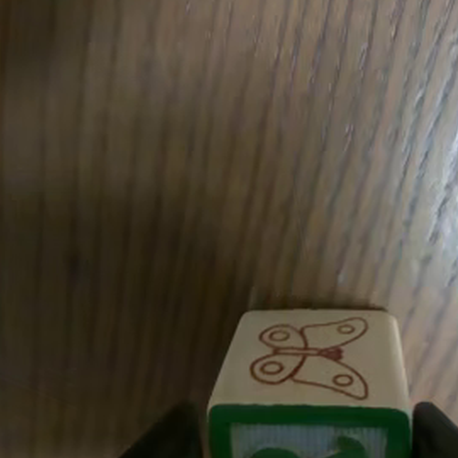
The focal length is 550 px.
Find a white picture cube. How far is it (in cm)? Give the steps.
Position in the image: (311, 399)
Endpoints: (209, 427), (409, 427)
Span in pixels = 409 − 209 = 200 px
Actual span ≈ 2.9 cm
Depth = focal length × actual span ÷ span in pixels = 550 × 2.9 ÷ 200 = 8.0 cm
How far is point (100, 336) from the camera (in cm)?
11.4
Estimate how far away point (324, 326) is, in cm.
10.1
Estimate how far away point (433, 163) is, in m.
0.096
